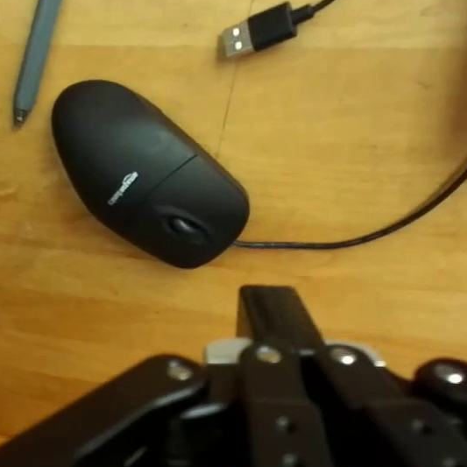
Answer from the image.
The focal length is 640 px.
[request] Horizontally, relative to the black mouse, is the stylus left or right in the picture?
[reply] left
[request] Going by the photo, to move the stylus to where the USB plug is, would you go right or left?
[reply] right
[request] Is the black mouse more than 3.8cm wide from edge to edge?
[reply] Yes
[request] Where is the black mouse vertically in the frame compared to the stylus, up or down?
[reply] down
